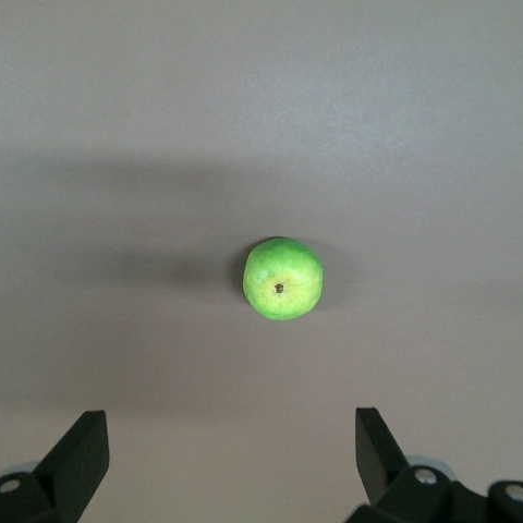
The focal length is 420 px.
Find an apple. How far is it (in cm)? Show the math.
Location: (282, 279)
Edges: (277, 320), (289, 238)
Apparent size = √((289 - 277)² + (320 - 238)²) = 83 px
Physical size ≈ 7.8 cm
Distance = focal length · physical size / apparent size = 420 · 7.8 / 83 = 39.5 cm
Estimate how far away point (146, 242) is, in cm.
44.1
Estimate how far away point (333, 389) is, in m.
0.487
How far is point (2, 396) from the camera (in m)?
0.495
